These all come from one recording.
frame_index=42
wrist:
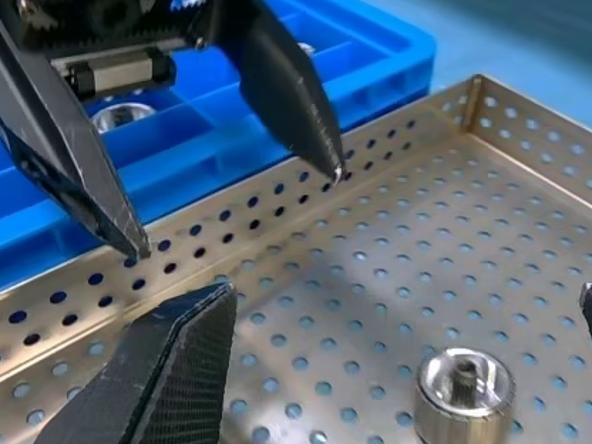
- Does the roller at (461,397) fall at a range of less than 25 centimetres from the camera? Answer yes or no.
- yes
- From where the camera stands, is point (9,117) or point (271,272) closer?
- point (9,117)
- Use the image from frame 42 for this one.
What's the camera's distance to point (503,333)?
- 23.7 centimetres
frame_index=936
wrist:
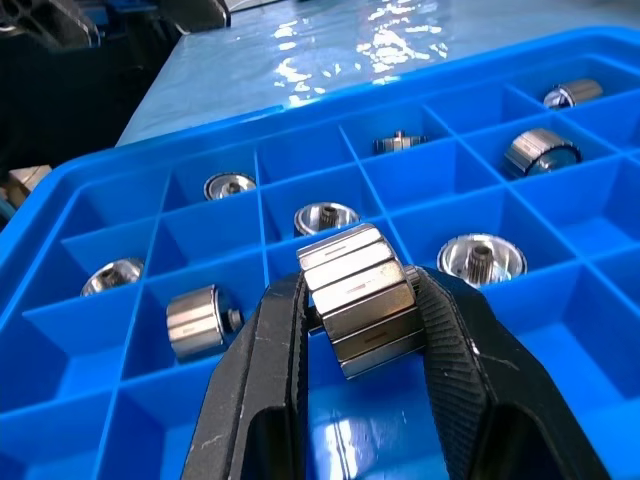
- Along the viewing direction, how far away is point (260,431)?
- 6.1 centimetres
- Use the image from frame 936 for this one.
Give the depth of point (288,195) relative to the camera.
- 19.7 centimetres
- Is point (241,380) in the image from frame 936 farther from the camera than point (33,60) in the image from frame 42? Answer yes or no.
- no
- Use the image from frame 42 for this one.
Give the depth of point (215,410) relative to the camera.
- 8.9 centimetres
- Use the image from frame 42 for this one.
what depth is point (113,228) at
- 13.0 centimetres
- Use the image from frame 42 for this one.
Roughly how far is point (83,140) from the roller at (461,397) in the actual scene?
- 14.5 centimetres
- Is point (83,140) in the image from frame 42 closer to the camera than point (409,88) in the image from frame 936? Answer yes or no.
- yes
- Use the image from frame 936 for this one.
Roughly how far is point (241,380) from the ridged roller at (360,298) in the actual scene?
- 3.3 centimetres
